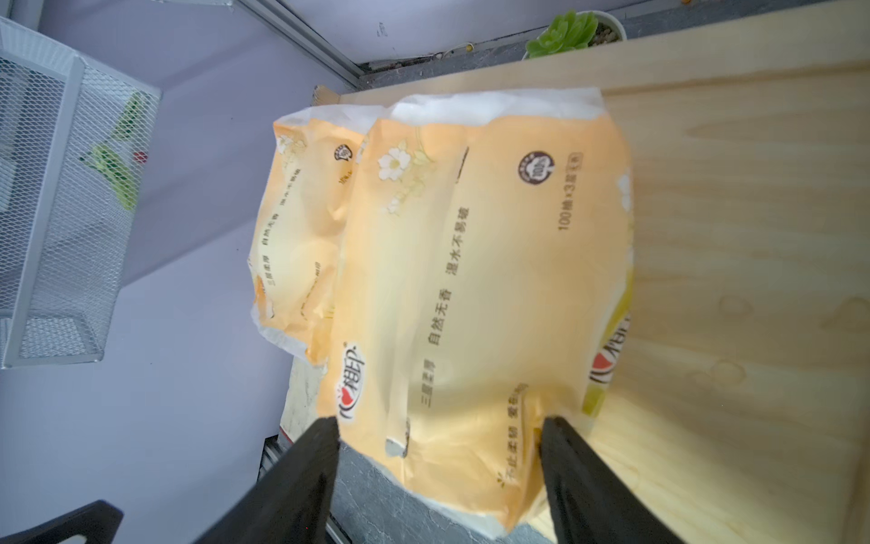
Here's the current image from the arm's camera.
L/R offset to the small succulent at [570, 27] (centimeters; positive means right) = 10.7
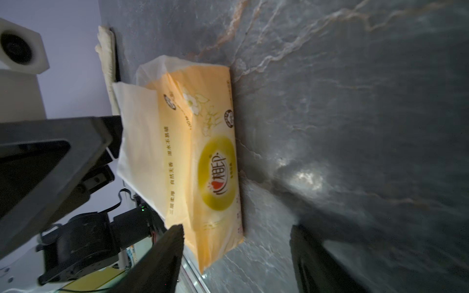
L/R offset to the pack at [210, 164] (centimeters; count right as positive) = -1.7
